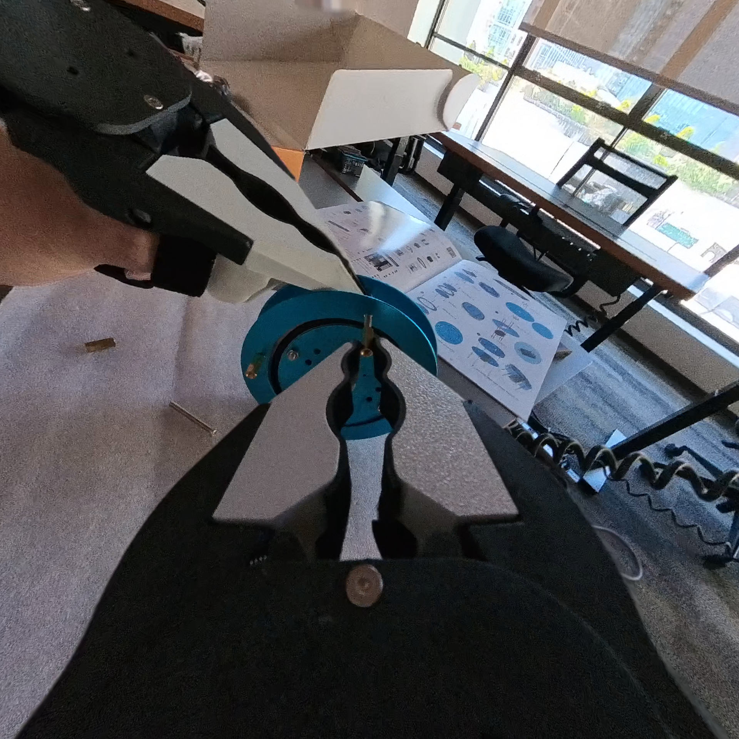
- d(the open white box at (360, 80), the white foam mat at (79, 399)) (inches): 17.7
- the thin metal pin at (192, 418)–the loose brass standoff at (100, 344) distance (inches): 3.3
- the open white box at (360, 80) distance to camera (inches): 14.9
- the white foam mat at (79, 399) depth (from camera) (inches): 7.4
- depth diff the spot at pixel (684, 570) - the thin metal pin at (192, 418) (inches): 39.7
